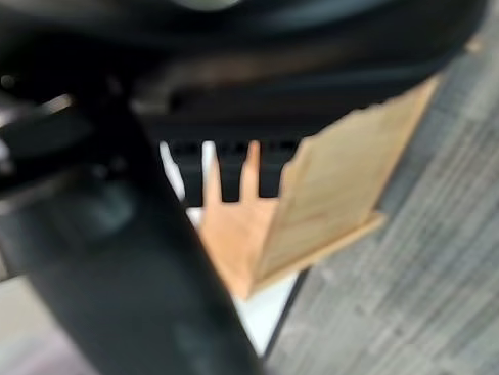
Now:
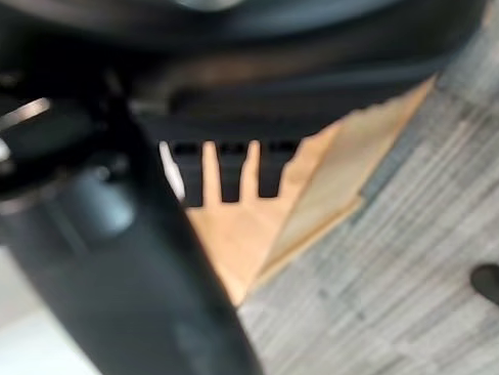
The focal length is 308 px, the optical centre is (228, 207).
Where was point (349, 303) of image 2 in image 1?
[385, 319]
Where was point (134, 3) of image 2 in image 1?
on the gripper
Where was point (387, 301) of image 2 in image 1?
[422, 316]
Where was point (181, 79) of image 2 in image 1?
on the gripper
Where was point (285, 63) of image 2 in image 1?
on the gripper
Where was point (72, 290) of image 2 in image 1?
on the gripper
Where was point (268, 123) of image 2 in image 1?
on the gripper
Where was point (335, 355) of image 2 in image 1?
[379, 374]
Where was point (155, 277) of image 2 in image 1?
on the gripper
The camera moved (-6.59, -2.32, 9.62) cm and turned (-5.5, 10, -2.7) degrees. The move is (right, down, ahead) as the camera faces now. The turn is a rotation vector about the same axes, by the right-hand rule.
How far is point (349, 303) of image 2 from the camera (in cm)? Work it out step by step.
In image 1: (385, 319)
Lens distortion: small
Without the rotation = (385, 319) rotated by (5.5, -10, 2.7) degrees = (315, 286)
Parallax in x = 315 − 349 = -34 px
Pixels from centre = 315 − 228 = 87 px
Depth = (focal length × move right − pixels from centre × move ahead) / parallax = (308 × (-6.59) − 87 × 9.62) / (-34) = (-2029.72 − 836.94) / (-34) = -2866.66 / (-34) = 84.3 cm
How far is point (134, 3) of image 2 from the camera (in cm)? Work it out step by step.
In image 1: it moves with the camera, so can't triangulate
Depth by eye ≈ 4.7 cm
